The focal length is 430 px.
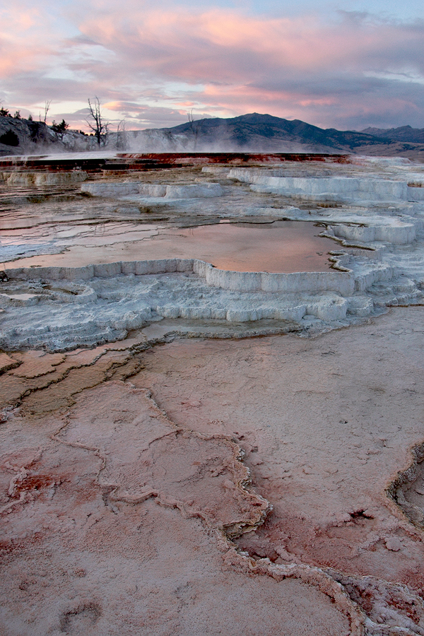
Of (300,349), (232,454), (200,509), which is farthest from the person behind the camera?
(300,349)

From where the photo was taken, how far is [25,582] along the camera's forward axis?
5.80 ft

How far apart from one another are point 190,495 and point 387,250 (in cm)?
554

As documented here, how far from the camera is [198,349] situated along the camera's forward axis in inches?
154

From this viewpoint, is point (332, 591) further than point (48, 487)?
No

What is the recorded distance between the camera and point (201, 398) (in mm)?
3148

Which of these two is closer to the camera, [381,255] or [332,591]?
[332,591]

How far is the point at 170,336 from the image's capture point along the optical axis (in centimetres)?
415

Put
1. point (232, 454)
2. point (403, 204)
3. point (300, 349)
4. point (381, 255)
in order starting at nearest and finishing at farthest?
1. point (232, 454)
2. point (300, 349)
3. point (381, 255)
4. point (403, 204)

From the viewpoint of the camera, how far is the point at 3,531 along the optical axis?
202 centimetres

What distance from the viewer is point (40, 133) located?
109 feet

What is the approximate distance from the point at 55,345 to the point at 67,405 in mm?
963

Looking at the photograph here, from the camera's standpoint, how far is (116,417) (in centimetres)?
292

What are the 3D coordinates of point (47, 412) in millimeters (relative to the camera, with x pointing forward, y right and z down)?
(2979, -1130, 649)

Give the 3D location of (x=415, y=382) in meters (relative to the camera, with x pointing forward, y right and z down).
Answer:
(3.33, 1.57, 0.50)

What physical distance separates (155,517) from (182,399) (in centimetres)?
110

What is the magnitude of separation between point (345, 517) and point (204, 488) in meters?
0.73

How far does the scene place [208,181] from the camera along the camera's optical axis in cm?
1269

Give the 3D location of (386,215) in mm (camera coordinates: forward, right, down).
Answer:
(8562, 3443, -2033)

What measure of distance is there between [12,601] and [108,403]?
1.47 metres

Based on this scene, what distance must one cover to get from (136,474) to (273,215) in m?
7.10

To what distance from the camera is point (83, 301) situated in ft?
15.2

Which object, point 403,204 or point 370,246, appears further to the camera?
point 403,204
